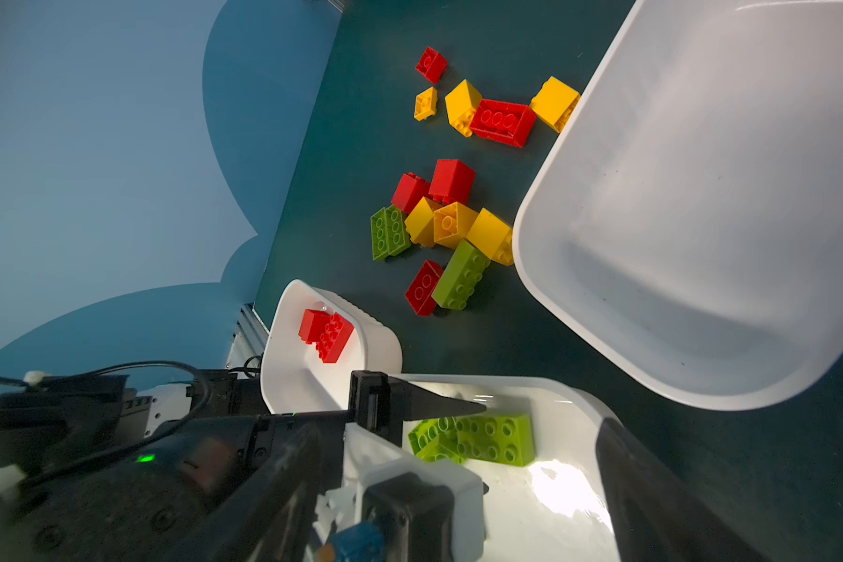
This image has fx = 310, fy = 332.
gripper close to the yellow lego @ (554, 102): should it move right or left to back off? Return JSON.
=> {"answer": "left"}
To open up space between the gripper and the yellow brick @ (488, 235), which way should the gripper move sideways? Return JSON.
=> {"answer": "left"}
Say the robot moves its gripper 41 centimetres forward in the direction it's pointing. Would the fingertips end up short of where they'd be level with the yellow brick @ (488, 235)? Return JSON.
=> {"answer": false}
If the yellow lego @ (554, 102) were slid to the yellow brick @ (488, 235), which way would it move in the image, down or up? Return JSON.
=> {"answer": "down"}
